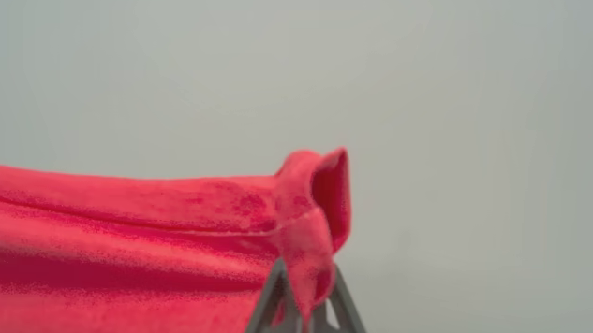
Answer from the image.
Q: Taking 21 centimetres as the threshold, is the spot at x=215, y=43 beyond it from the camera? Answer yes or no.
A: Yes.
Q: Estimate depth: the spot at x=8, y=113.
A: Depth: 62 centimetres.
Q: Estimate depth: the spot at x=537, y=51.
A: That's 43 centimetres.
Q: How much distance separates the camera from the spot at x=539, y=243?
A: About 50 centimetres.
